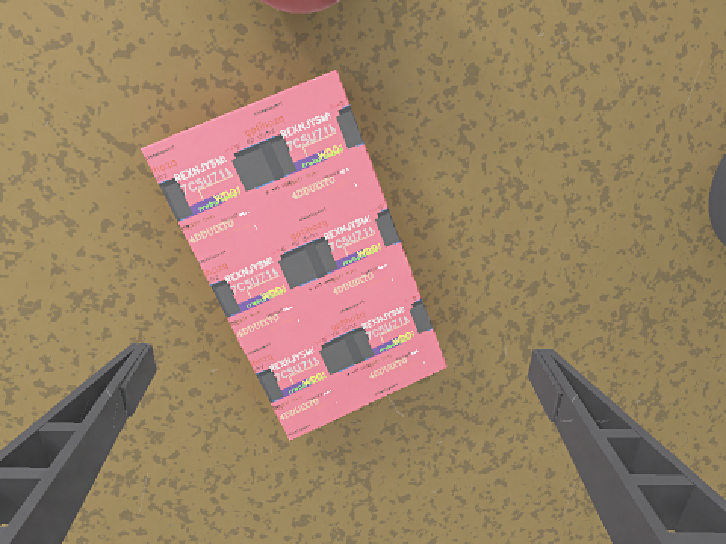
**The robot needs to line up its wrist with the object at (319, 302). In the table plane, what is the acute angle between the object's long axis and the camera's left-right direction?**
About 69 deg.

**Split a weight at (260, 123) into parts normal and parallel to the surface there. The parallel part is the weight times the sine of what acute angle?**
About 0 deg.

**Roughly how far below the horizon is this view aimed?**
About 71 deg.

